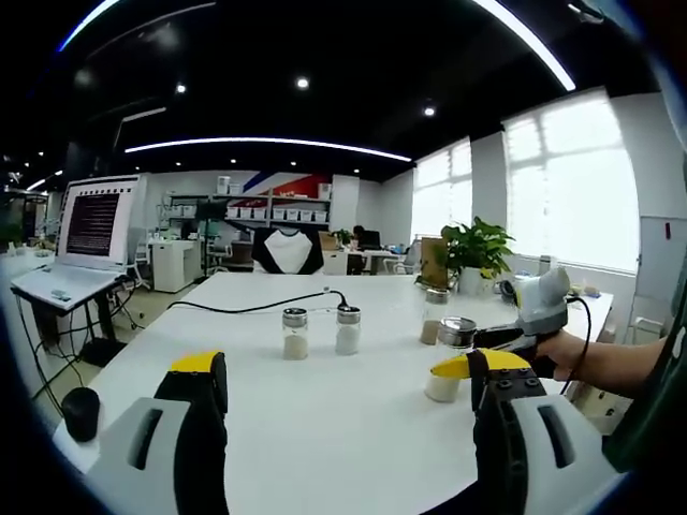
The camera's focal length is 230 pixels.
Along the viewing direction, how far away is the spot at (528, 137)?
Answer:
176.9 cm
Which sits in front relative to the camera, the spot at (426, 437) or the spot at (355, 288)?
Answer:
the spot at (426, 437)
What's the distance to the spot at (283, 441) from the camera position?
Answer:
17.7 cm
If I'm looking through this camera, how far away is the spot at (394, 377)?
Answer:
33.2 cm
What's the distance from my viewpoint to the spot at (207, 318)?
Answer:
47.7 cm
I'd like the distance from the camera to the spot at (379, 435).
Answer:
20.1 cm
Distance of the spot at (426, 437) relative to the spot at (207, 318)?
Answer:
54.2 cm
